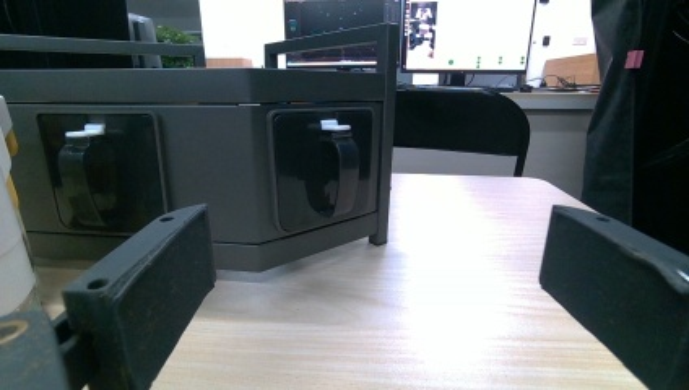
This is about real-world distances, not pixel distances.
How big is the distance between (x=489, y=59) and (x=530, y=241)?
170.2 cm

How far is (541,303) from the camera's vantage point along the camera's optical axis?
172mm

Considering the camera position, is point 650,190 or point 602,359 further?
point 650,190

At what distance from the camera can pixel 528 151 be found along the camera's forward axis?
153.7 cm

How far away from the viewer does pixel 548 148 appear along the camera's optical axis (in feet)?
4.965

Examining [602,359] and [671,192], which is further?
[671,192]

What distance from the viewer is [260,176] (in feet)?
0.541

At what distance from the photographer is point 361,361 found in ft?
0.434

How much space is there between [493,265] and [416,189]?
0.189 meters

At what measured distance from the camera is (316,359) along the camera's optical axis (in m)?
0.133

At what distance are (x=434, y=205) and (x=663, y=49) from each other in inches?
49.49

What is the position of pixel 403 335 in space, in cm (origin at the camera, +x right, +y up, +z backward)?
(2.5, -5.9, -14.8)

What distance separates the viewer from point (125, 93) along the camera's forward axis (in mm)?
167

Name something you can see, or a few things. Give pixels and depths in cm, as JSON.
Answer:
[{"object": "grey box", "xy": [210, 147], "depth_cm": 16.4}]

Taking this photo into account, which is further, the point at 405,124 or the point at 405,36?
the point at 405,36

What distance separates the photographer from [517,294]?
179 millimetres

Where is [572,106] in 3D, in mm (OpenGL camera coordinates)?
(942, 365, -1444)

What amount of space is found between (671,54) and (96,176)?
4.925 ft
